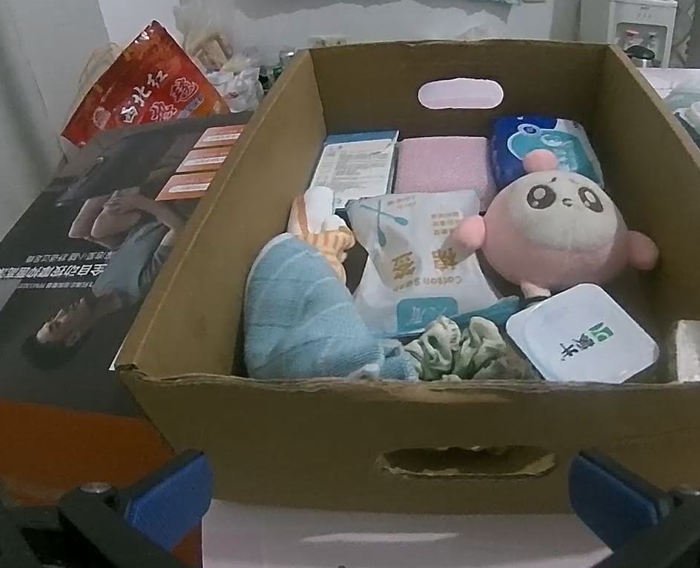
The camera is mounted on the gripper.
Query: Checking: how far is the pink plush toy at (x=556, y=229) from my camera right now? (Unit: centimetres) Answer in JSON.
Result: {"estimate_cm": 32.8}
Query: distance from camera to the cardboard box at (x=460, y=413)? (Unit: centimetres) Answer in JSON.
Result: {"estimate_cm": 19.8}
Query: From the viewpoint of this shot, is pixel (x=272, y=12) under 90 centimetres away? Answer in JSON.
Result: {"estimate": false}
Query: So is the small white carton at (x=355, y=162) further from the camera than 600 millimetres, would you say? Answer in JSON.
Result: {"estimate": false}
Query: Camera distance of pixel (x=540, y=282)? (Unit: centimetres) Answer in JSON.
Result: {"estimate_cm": 34.0}
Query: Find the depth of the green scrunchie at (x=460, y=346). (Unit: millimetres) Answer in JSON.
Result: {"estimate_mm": 313}
